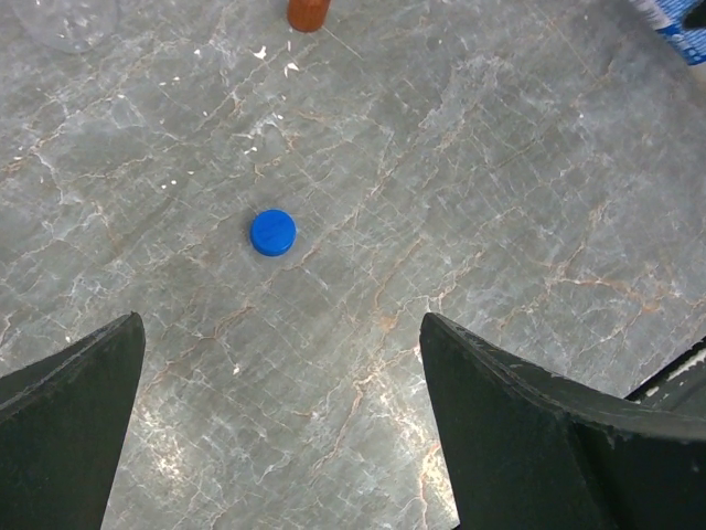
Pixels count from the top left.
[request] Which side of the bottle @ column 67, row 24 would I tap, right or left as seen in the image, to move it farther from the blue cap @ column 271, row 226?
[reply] Right.
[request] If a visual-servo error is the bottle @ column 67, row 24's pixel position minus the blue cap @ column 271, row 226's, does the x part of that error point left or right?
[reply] Left.
